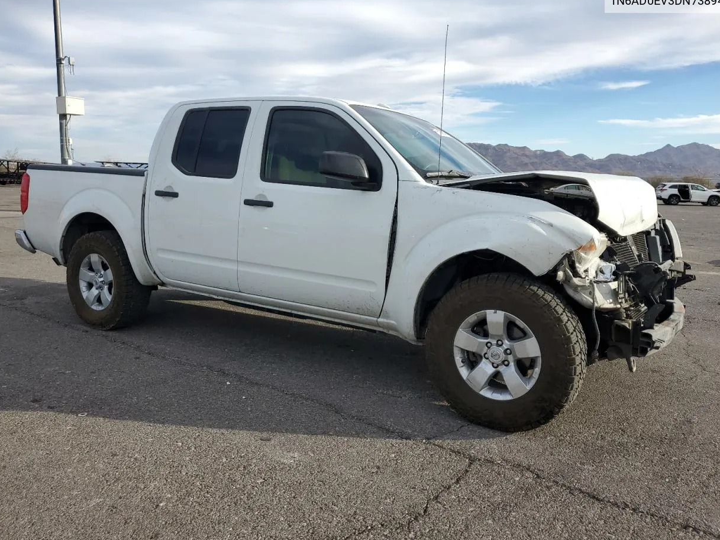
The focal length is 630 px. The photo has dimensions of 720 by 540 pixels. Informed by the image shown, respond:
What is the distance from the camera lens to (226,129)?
4892 millimetres

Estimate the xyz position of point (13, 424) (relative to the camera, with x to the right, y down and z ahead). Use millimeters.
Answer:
(-1962, 875, 3570)

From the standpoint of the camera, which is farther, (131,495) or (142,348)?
(142,348)

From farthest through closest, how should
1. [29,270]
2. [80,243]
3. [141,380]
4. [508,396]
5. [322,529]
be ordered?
1. [29,270]
2. [80,243]
3. [141,380]
4. [508,396]
5. [322,529]

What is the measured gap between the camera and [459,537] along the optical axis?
8.30ft

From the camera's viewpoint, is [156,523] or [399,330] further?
[399,330]

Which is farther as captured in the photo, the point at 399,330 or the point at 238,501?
the point at 399,330

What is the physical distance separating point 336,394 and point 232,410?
2.27 feet

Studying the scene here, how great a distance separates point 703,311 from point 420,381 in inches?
155

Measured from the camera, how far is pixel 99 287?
18.3ft

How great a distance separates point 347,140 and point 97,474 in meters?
2.51

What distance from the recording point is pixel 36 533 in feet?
8.29

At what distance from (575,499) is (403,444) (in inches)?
36.5

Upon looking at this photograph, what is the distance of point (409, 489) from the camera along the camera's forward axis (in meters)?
2.90

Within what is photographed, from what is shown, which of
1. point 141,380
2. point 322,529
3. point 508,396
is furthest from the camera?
point 141,380

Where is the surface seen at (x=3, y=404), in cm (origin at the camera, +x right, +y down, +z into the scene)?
(-218, 82, 385)

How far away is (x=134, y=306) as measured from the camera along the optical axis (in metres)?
5.44

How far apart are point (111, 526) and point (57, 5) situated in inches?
630

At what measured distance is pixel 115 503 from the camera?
9.03 feet

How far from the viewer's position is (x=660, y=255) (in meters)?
4.47

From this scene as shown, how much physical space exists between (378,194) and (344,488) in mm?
1860

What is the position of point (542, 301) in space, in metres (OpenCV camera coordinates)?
(0.98, 0.17, 3.37)

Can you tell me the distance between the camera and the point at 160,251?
5116mm
